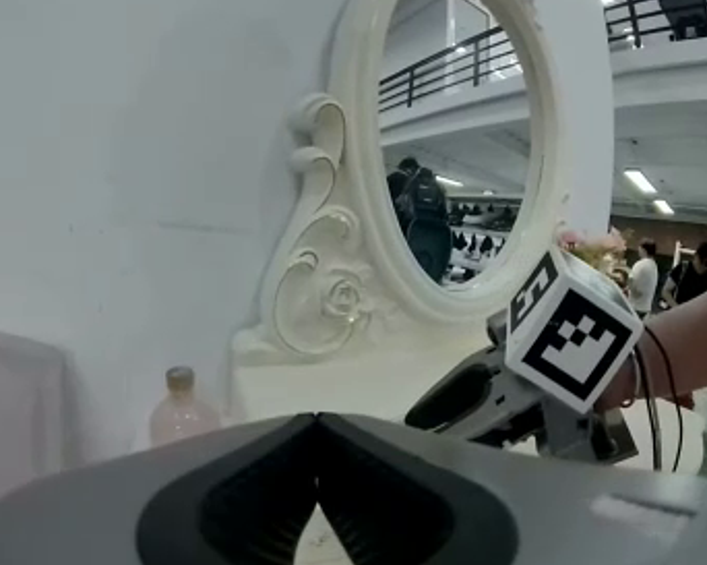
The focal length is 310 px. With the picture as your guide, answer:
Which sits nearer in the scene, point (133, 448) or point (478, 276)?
point (133, 448)

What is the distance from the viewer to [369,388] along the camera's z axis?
0.37m

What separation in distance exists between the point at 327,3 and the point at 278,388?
0.50 m

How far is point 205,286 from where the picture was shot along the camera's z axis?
34.6 centimetres

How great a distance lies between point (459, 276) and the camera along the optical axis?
1.837 ft

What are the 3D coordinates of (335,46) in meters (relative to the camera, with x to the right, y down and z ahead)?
(-0.016, -0.305, 0.343)

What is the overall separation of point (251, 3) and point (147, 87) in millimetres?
171

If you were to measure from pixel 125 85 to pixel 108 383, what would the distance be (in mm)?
352

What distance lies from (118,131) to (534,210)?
73.4 centimetres

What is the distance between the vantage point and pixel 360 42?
325 mm

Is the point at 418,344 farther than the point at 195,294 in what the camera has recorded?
Yes

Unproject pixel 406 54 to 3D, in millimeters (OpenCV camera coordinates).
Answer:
(87, -340, 405)

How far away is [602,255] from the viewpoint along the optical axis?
2.100 feet

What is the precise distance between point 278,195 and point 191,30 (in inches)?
9.04

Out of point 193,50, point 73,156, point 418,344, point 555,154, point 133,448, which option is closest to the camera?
point 73,156

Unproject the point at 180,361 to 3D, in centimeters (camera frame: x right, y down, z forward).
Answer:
(-21.1, 10.0, 34.7)

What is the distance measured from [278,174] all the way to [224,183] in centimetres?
6.7

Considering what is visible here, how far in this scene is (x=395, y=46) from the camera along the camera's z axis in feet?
1.27

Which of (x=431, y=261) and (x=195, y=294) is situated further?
(x=431, y=261)

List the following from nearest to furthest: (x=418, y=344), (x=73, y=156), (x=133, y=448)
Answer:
(x=73, y=156), (x=133, y=448), (x=418, y=344)

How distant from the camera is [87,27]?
20.9 centimetres

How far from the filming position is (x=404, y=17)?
376 mm

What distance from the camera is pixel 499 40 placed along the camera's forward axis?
0.51 metres
